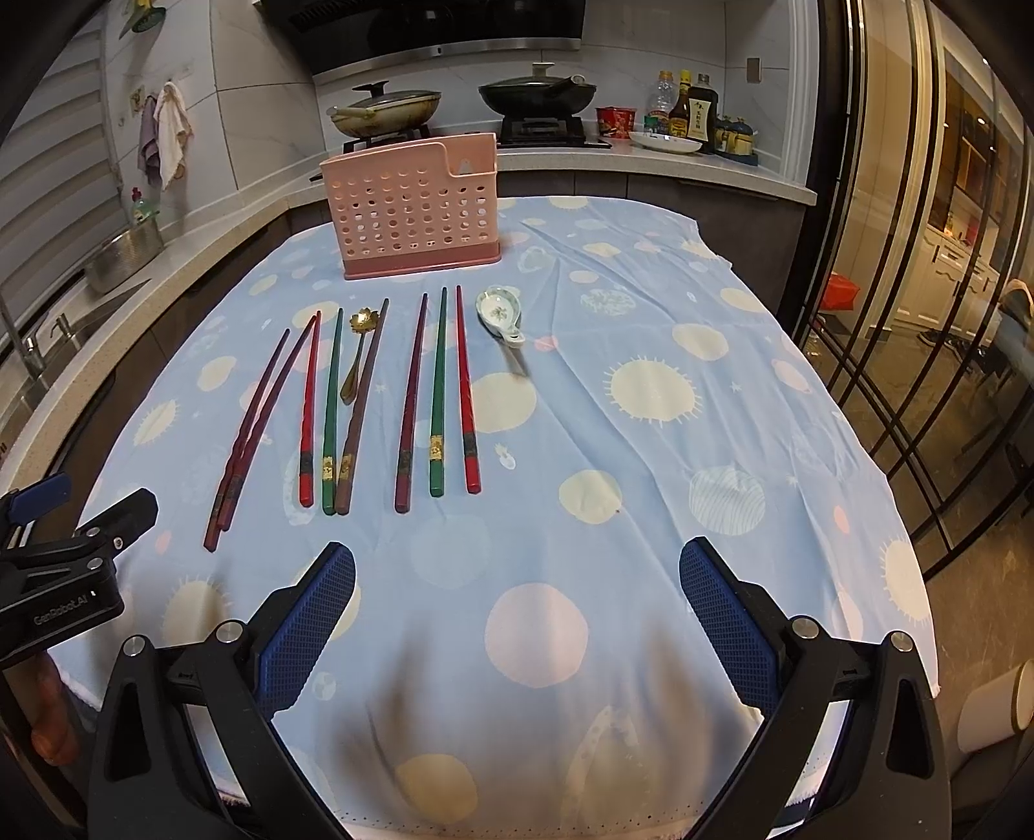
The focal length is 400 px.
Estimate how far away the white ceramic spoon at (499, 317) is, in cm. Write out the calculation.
Actual size ≈ 3.5 cm
Edge pixels: (479, 320), (520, 316)
Size in pixels = √((520 − 479)² + (320 − 316)²) = 41 px
Depth = focal length × actual size ÷ size in pixels = 400 × 3.5 ÷ 41 = 34.1 cm
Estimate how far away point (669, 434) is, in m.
0.23
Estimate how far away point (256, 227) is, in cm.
61.9
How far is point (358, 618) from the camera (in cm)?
16.5
